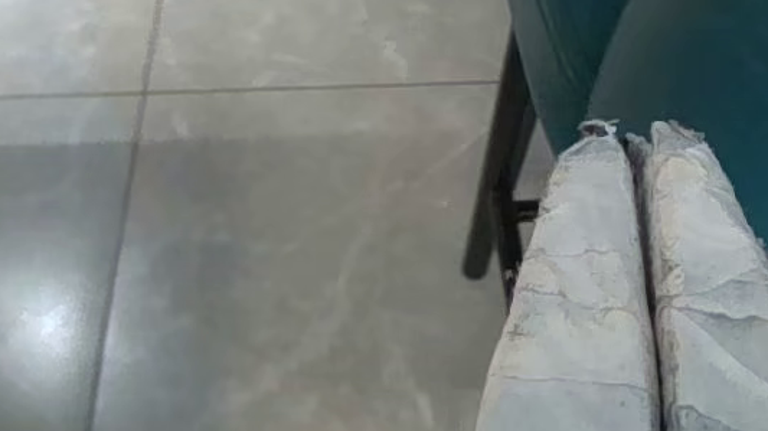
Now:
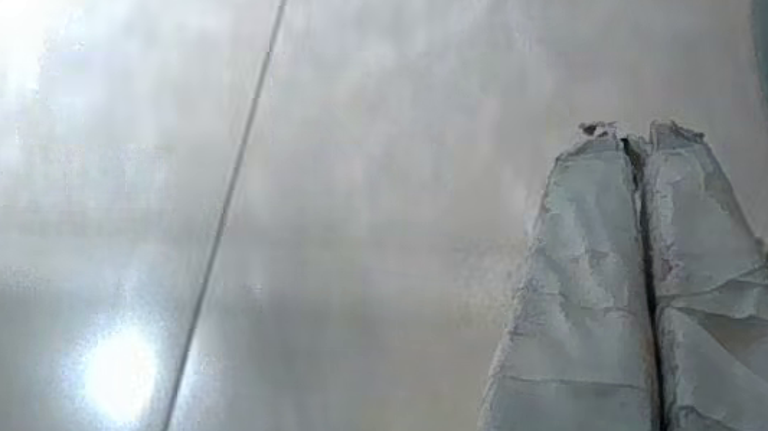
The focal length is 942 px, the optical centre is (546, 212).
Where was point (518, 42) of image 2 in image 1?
out of view
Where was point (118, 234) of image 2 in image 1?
[57, 101]
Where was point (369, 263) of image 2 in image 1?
[272, 109]
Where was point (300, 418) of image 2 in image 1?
[227, 226]
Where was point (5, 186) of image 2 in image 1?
out of view
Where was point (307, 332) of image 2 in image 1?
[226, 163]
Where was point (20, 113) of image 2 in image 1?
out of view
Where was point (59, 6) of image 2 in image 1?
out of view
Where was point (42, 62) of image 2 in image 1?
out of view
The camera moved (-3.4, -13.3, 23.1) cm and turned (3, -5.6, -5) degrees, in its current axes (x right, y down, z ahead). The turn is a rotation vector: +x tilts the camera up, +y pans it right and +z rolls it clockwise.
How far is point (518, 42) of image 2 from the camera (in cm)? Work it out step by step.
In image 1: out of view, so can't triangulate
Estimated depth ≈ 108.9 cm
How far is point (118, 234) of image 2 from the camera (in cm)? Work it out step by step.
In image 1: (57, 101)
Lens distortion: small
With the camera's turn undone = (57, 101) rotated by (-3, 5.6, 5) degrees = (180, 118)
Disparity in y = 118 - 234 = -116 px
Pixels from centre = 118 - 212 = -94 px
Depth = (focal length · move down - pixels from centre · move ahead) / disparity = (942 · (-13.3) - (-94) · 23.1) / (-116) = (-12528.6 - (-2171.4)) / (-116) = -10357.2 / (-116) = 89.3 cm
